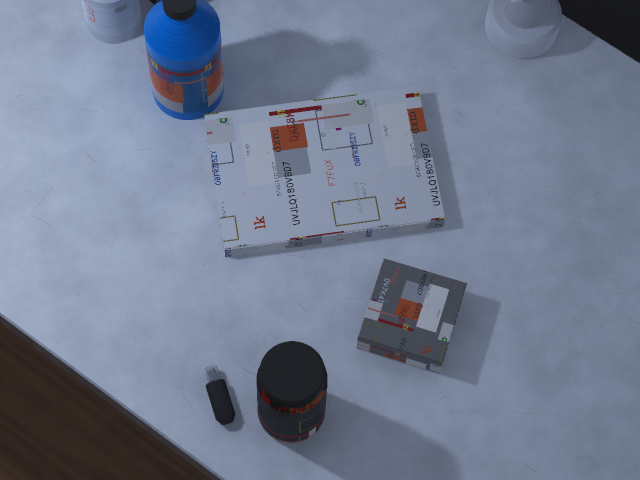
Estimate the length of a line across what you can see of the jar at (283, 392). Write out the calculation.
Physical size ≈ 5.8 cm
Edges: (257, 392), (326, 392)
Size in pixels = 326 - 257 = 69 px
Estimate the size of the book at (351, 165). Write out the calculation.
Physical size ≈ 20.7 cm
Edges: (214, 185), (431, 155)
Size in pixels = sqrt((431 - 214)^2 + (185 - 155)^2) = 219 px
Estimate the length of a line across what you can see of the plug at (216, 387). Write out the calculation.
Physical size ≈ 5.4 cm
Edges: (210, 366), (227, 423)
Size in pixels = sqrt((227 - 210)^2 + (423 - 366)^2) = 59 px
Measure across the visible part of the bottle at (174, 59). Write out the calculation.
Physical size ≈ 6.8 cm
Edges: (148, 61), (221, 57)
Size in pixels = sqrt((221 - 148)^2 + (61 - 57)^2) = 73 px
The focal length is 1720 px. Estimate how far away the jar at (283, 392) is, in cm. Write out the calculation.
Depth = focal length * physical size / size in pixels = 1720 * 5.8 / 69 = 144.6 cm
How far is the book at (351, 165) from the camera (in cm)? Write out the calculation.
Depth = focal length * physical size / size in pixels = 1720 * 20.7 / 219 = 162.6 cm
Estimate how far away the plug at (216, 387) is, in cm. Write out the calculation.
Depth = focal length * physical size / size in pixels = 1720 * 5.4 / 59 = 157.4 cm
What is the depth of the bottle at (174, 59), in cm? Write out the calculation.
Depth = focal length * physical size / size in pixels = 1720 * 6.8 / 73 = 160.2 cm
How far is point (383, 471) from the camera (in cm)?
152.1
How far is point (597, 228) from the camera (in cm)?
161.8
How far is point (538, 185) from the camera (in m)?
1.634
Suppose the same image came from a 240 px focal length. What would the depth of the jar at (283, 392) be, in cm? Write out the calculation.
Depth = focal length * physical size / size in pixels = 240 * 5.8 / 69 = 20.2 cm
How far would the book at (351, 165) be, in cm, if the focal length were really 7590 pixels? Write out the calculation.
Depth = focal length * physical size / size in pixels = 7590 * 20.7 / 219 = 717.4 cm
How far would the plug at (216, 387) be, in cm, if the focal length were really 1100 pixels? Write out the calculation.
Depth = focal length * physical size / size in pixels = 1100 * 5.4 / 59 = 100.7 cm
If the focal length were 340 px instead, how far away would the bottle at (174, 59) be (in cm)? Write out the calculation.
Depth = focal length * physical size / size in pixels = 340 * 6.8 / 73 = 31.7 cm
